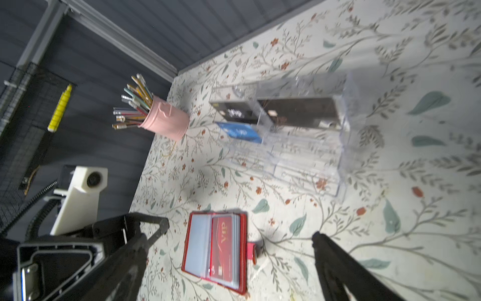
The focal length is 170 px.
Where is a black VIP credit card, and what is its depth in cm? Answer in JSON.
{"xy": [313, 113], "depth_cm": 16.6}
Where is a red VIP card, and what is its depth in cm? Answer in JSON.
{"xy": [221, 247], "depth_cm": 28.2}
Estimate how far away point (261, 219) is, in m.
0.264
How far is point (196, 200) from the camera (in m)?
0.384
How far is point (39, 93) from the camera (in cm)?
48.4
